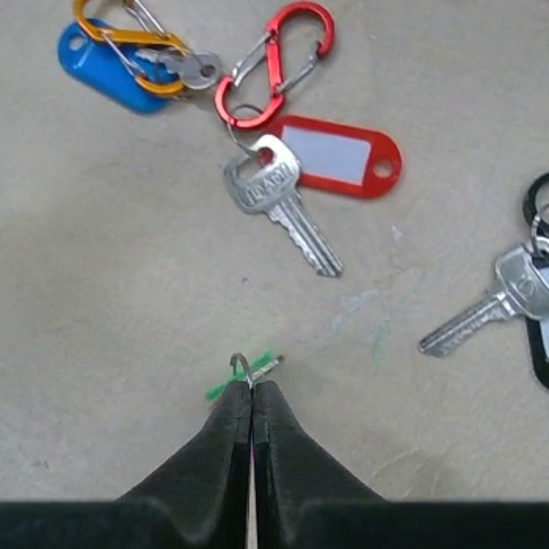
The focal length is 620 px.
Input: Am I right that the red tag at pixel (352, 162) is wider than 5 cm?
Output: no
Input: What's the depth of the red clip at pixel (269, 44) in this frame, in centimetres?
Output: 21.0 cm
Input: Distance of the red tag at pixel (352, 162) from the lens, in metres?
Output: 0.205 m
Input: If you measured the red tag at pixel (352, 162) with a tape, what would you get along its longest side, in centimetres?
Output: 3.7 cm
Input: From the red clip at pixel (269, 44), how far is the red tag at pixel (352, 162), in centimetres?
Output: 5.0 cm
